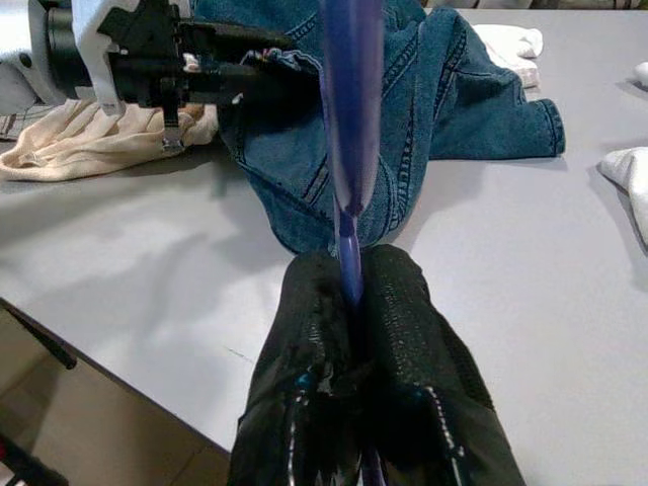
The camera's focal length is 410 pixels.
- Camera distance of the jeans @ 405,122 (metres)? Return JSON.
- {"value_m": 0.265}
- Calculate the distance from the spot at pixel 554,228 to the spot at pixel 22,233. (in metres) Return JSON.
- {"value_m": 0.366}
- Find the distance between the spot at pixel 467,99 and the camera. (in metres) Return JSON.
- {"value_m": 0.311}
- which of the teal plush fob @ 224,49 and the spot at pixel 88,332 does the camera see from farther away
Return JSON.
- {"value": null}
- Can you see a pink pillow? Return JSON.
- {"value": false}
